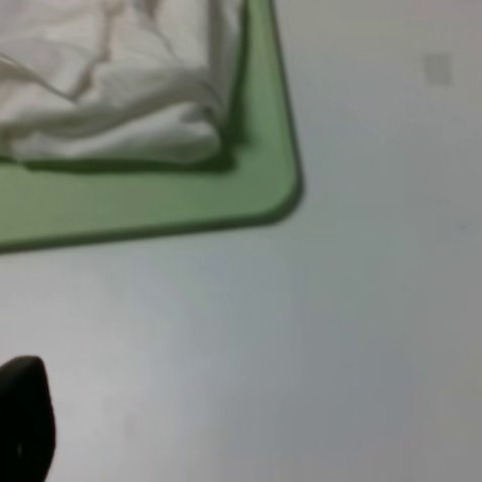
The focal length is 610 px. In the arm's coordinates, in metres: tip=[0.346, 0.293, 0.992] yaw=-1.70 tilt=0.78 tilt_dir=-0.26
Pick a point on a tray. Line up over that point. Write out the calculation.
Tray: at (135, 215)
Going straight down, the gripper lands at: (229, 451)
Error right in the image ≈ -0.069 m
Error up in the image ≈ 0.158 m
Image right, in the arm's axes = (cos(yaw), sin(yaw)) = (cos(-1.70), sin(-1.70)) = (-0.129, -0.992)
Image up, in the arm's axes = (-sin(yaw), cos(yaw)) = (0.992, -0.129)
Move = error right * image right + error up * image up = -0.069 * (-0.129, -0.992) + 0.158 * (0.992, -0.129) = (0.166, 0.048) m
Target = tip + move = (0.346, 0.293) + (0.166, 0.048) = (0.512, 0.341) m
Distance to move = sqrt(0.166^2 + 0.048^2) = 0.173 m
Already lined up (within 0.02 m)? 0.173 >= 0.02, so no
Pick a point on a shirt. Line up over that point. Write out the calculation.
Shirt: at (104, 84)
Going straight down, the gripper lands at: (229, 451)
Error right in the image ≈ -0.086 m
Error up in the image ≈ 0.223 m
Image right, in the arm's axes = (cos(yaw), sin(yaw)) = (cos(-1.70), sin(-1.70)) = (-0.129, -0.992)
Image up, in the arm's axes = (-sin(yaw), cos(yaw)) = (0.992, -0.129)
Move = error right * image right + error up * image up = -0.086 * (-0.129, -0.992) + 0.223 * (0.992, -0.129) = (0.232, 0.057) m
Target = tip + move = (0.346, 0.293) + (0.232, 0.057) = (0.578, 0.350) m
Distance to move = sqrt(0.232^2 + 0.057^2) = 0.239 m
Already lined up (within 0.02 m)? 0.239 >= 0.02, so no
